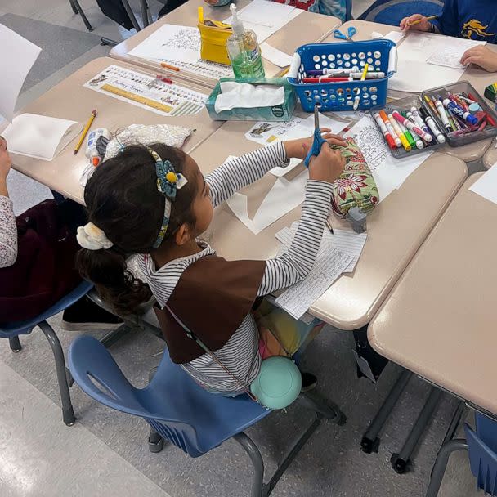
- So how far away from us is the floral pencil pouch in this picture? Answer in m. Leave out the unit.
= 1.79
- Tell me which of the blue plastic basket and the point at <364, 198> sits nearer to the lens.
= point at <364, 198>
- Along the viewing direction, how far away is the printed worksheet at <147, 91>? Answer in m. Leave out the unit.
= 2.31
